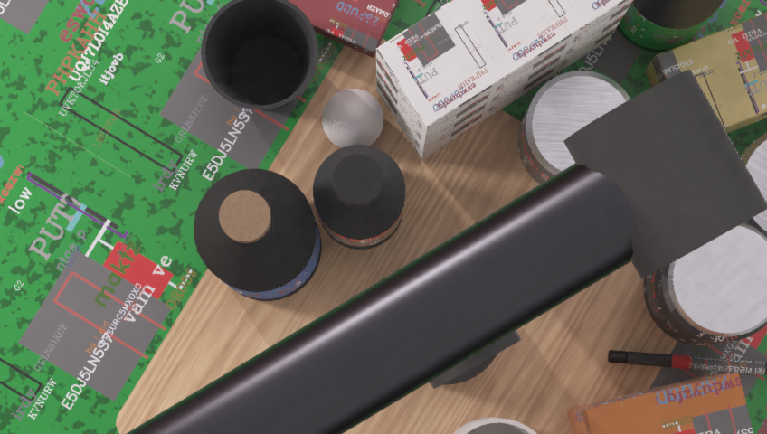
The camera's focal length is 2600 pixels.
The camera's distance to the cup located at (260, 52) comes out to 6 feet.
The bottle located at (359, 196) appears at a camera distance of 5 feet.
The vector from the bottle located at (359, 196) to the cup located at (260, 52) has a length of 1 foot.
